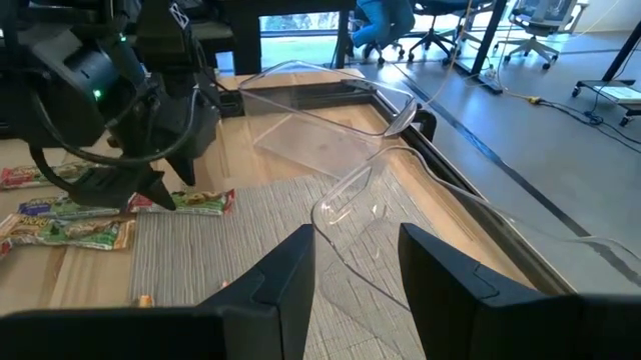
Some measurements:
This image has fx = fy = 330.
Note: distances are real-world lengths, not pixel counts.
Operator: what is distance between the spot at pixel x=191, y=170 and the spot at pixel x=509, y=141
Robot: 2.570 m
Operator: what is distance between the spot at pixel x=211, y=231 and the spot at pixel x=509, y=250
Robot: 0.368 m
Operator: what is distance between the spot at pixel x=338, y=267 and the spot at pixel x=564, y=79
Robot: 4.030 m
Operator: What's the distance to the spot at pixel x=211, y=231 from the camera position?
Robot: 0.395 m
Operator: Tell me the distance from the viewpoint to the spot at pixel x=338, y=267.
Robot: 0.368 m
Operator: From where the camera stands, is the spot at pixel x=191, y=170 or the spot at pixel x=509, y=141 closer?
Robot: The spot at pixel x=191, y=170
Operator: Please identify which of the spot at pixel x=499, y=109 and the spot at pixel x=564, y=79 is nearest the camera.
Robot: The spot at pixel x=499, y=109
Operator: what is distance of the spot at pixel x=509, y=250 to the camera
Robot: 0.401 m
